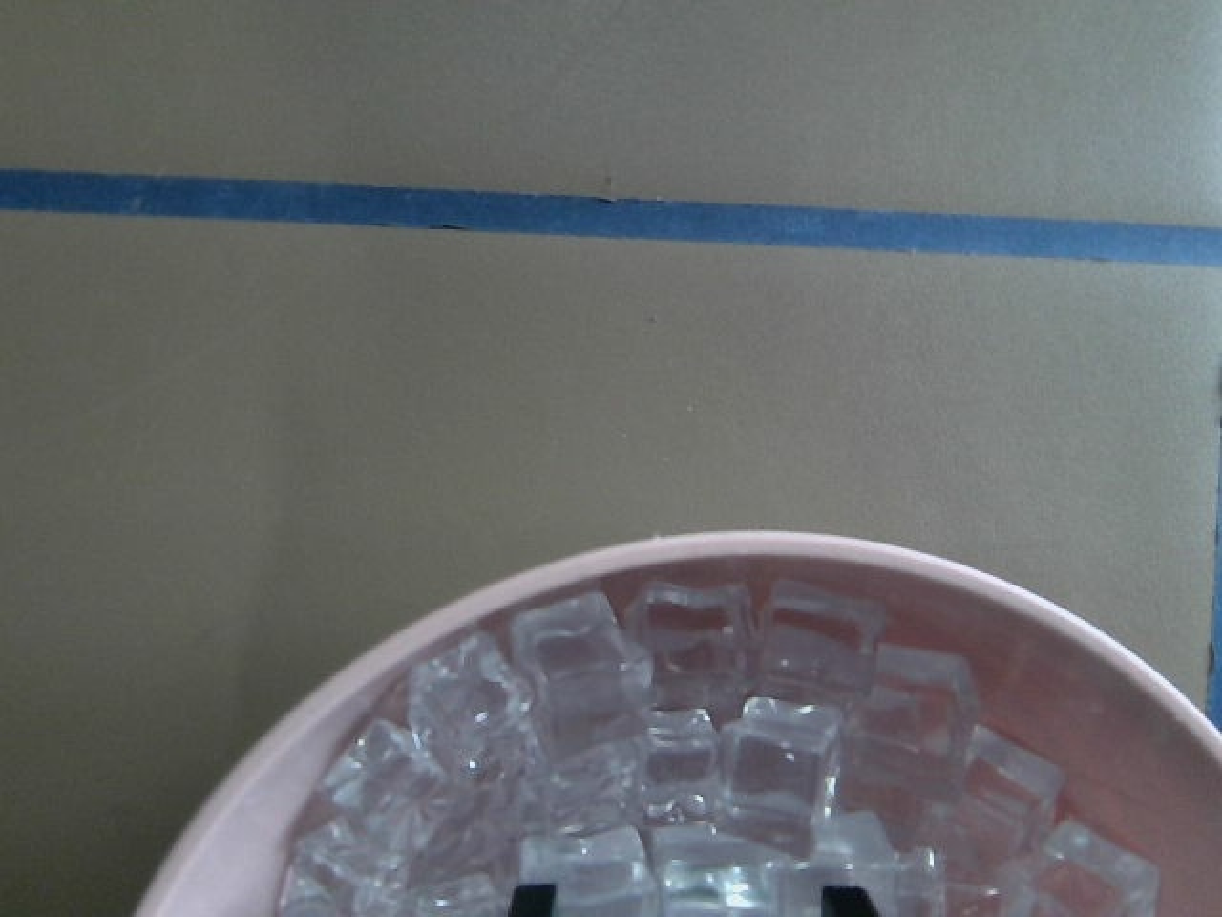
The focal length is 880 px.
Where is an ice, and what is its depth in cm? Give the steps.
Location: (694, 631)
Endpoints: (688, 587), (688, 707)
Apparent size = 707 - 587 = 120 px
Physical size ≈ 2.4 cm
Distance = focal length × physical size / apparent size = 880 × 2.4 / 120 = 17.6 cm
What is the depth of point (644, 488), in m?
0.230
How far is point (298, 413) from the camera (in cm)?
22.5
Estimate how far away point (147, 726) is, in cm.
22.5
